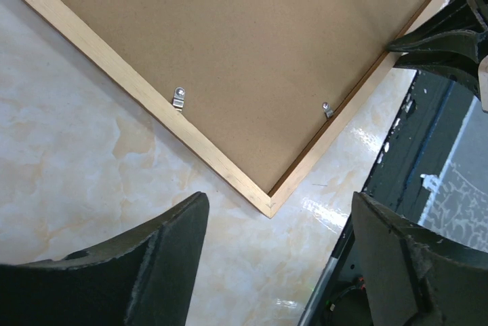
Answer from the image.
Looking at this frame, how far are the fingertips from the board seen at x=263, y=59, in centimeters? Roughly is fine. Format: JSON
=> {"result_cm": 16}
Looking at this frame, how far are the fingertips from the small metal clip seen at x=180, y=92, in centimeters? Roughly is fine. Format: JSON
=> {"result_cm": 13}
